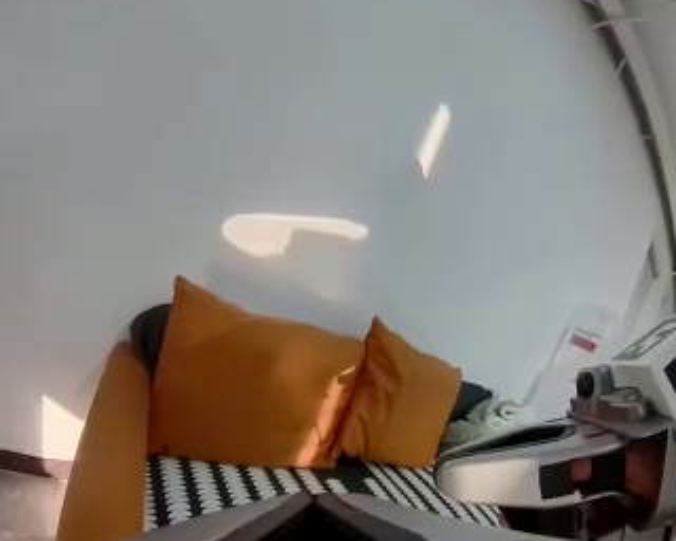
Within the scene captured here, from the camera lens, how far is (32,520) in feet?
1.542

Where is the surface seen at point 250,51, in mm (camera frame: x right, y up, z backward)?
(-185, 508, -671)

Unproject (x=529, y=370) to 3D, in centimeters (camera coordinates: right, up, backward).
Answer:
(101.2, -48.4, -150.0)

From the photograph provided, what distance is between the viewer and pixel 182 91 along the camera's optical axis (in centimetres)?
61.9

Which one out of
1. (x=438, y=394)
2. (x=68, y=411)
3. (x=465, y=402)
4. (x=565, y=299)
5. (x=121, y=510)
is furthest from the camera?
(x=565, y=299)

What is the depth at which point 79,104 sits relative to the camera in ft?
1.680

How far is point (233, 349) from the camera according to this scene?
59.9cm

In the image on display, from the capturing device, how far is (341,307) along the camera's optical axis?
2.984ft

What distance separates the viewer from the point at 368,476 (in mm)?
770

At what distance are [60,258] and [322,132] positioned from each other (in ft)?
2.196

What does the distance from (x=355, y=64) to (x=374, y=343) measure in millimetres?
732

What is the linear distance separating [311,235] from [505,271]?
840 mm

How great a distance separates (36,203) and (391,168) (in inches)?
33.83

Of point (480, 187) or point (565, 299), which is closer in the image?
point (480, 187)

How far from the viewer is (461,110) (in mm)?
985

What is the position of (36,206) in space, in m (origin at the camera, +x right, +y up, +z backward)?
(-0.598, 0.163, -0.498)

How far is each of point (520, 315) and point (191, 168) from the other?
4.547ft

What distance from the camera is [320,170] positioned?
81.0 centimetres

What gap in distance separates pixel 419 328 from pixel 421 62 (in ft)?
2.711

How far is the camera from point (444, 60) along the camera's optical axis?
0.927 metres

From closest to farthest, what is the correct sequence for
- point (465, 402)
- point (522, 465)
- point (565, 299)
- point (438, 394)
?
point (522, 465), point (438, 394), point (465, 402), point (565, 299)

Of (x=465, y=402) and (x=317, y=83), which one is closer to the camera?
(x=317, y=83)
